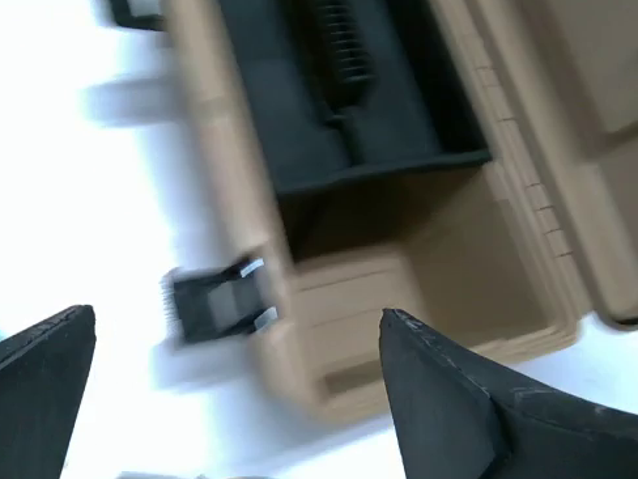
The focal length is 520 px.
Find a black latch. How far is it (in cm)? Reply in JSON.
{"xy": [220, 302], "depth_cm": 35.8}
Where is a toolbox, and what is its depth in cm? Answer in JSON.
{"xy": [500, 250], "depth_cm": 43.2}
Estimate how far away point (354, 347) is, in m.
0.516
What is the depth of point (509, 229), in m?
0.419
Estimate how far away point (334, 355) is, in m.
0.507
